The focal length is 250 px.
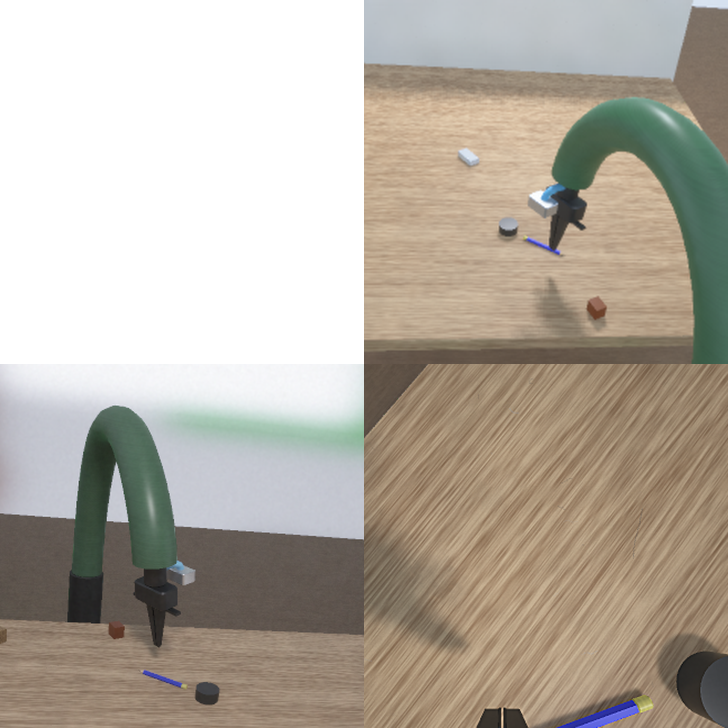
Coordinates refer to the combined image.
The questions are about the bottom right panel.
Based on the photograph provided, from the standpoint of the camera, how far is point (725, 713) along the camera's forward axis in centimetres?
14.5

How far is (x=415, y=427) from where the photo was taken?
0.599ft

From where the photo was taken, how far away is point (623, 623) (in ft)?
0.56

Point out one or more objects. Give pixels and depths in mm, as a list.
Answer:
- cap (726, 690): 149 mm
- pencil (591, 721): 140 mm

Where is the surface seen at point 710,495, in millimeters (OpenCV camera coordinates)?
(108, -29, 206)

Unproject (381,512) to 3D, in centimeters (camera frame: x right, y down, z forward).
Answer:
(-11.2, -2.2, 16.1)

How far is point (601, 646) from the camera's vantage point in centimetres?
16.2

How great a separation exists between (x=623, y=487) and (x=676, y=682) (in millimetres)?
133

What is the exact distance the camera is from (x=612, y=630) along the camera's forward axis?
167 millimetres

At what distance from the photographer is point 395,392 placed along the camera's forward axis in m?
1.16

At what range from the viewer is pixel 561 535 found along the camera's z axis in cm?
17.9

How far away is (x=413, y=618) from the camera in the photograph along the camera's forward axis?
0.14 meters
